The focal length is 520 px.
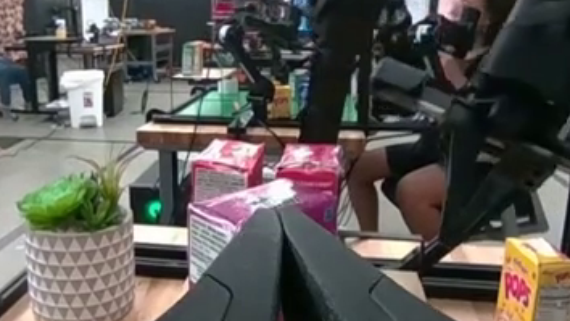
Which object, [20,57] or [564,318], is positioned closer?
[564,318]

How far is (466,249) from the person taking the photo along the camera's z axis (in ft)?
2.887

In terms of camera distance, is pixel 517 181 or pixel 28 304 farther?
pixel 28 304

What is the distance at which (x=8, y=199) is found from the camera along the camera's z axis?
11.997ft

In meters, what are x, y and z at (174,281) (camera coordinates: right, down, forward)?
(-0.163, 0.177, 0.759)

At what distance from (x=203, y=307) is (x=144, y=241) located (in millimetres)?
821

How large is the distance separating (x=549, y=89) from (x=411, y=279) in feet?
0.690

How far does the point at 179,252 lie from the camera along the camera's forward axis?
32.10 inches

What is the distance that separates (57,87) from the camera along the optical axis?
5.902 m

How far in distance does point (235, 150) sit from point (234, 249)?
1.019 feet

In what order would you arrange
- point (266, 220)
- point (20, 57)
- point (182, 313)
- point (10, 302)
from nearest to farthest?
point (182, 313) → point (266, 220) → point (10, 302) → point (20, 57)

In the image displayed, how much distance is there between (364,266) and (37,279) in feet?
2.057

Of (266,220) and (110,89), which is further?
(110,89)

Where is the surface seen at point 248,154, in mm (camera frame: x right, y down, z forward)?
(-28, -5, 390)

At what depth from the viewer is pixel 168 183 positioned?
2028 mm

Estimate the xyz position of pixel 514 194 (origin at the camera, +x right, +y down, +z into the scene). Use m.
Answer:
(0.148, 0.022, 0.355)

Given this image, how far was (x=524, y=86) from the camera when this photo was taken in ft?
1.139

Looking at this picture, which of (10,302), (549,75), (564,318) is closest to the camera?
(549,75)

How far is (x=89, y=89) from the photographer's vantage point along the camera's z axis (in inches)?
225.16

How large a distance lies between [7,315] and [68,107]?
562.3 centimetres

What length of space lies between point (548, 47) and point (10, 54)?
6.190 meters

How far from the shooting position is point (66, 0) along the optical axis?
17.743ft

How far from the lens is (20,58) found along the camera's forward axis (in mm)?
5589
